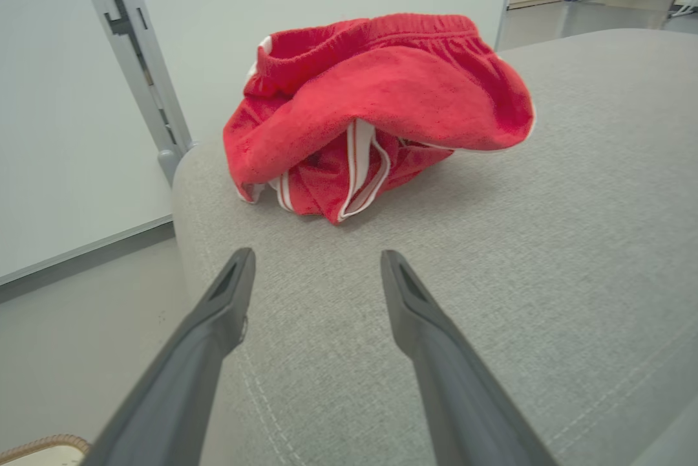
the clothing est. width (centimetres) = 13.8
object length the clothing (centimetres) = 21.6
